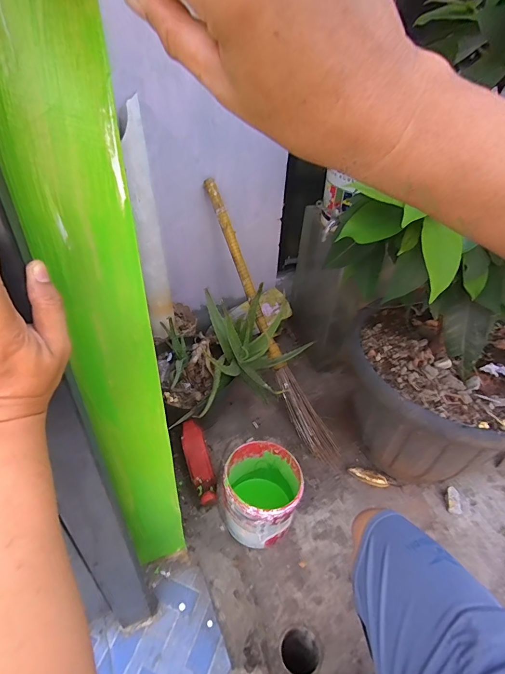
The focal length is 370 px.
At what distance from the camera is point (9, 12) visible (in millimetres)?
249

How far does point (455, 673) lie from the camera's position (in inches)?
17.96

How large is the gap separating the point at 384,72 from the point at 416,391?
2.497ft

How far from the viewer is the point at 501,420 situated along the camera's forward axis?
0.754 meters

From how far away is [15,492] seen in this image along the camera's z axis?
0.248 m

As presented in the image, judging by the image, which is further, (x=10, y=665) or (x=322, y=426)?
(x=322, y=426)

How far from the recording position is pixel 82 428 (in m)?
0.373

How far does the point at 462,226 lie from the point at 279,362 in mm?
905

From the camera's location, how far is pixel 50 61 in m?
0.272

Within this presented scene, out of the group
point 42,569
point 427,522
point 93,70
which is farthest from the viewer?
point 427,522

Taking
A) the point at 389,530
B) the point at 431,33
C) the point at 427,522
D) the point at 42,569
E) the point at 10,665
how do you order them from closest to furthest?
1. the point at 10,665
2. the point at 42,569
3. the point at 389,530
4. the point at 431,33
5. the point at 427,522

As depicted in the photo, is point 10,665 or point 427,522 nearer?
point 10,665

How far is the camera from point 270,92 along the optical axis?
0.491ft

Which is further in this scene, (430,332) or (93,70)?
(430,332)

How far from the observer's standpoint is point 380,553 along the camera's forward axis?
1.977 ft

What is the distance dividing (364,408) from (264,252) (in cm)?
65.2

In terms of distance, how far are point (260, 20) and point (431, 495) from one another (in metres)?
1.146

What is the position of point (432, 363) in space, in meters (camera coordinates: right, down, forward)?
(0.439, 0.065, 0.900)

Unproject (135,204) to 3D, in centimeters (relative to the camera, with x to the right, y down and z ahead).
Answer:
(-30.7, -34.6, 96.8)

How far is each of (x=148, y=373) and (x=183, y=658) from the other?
1.941 feet

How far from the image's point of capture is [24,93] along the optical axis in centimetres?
27.8

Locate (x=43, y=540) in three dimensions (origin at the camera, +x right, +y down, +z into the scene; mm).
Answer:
(-136, 133, 241)

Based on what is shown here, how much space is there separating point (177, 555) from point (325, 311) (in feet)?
2.698
